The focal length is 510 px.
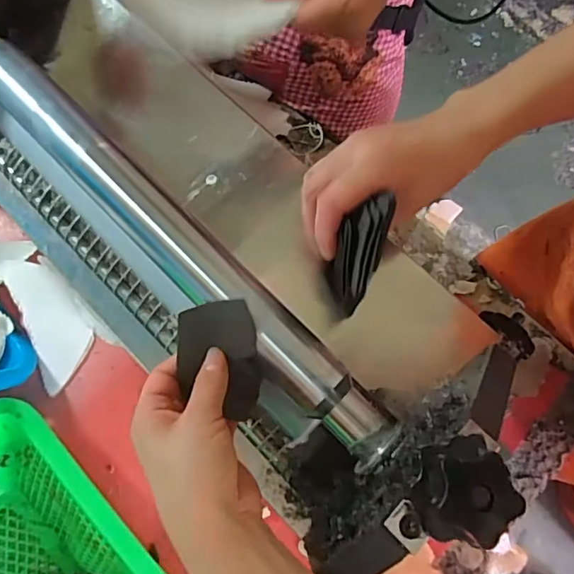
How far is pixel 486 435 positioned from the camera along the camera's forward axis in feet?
0.896

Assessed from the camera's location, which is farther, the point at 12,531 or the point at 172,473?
the point at 12,531

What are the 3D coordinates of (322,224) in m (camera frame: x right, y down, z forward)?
(0.023, -0.040, 0.324)

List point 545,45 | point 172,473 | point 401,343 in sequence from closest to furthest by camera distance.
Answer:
point 172,473 < point 545,45 < point 401,343

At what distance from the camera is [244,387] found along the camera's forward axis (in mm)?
354

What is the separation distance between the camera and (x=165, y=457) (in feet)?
0.945

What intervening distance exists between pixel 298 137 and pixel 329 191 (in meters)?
0.347

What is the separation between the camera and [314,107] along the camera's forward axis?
2.061 ft

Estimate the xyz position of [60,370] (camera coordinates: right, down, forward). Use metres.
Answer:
(-0.236, 0.085, 0.540)

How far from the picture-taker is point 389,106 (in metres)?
0.671

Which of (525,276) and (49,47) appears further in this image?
(525,276)

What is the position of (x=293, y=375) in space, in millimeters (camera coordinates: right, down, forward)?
(4, 57, 339)

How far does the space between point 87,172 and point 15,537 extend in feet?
1.265

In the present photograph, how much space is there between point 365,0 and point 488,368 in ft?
0.913

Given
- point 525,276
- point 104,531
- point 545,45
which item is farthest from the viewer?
point 525,276

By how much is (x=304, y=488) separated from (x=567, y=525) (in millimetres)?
1004

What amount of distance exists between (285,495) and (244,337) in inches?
5.40

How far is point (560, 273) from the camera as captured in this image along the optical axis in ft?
1.728

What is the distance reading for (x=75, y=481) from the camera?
461 mm

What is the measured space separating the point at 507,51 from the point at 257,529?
63.56 inches

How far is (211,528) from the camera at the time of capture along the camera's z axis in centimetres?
26.0

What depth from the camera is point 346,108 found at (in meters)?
0.630

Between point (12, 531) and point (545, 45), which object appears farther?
point (12, 531)
